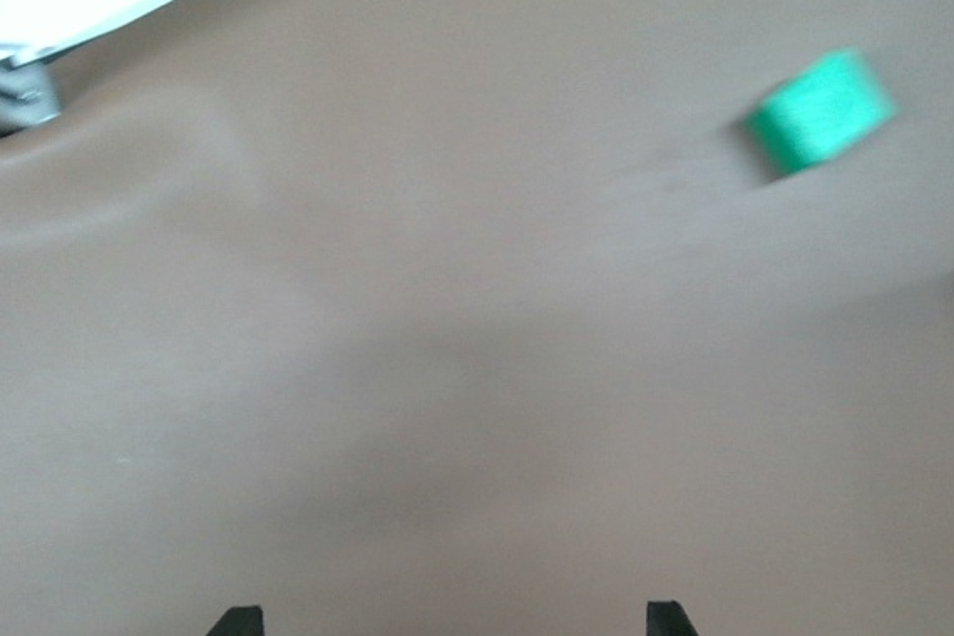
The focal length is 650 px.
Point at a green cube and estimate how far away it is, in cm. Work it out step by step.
Pixel: (836, 101)
Opposite edges: (795, 77), (846, 149)
Span in pixels = √((846 - 795)² + (149 - 77)²) = 88 px
Physical span ≈ 5.2 cm
Depth = focal length × physical span / span in pixels = 650 × 5.2 / 88 = 38.4 cm
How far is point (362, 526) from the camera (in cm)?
49.5
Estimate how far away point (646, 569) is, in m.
0.482
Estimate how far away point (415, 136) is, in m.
0.446
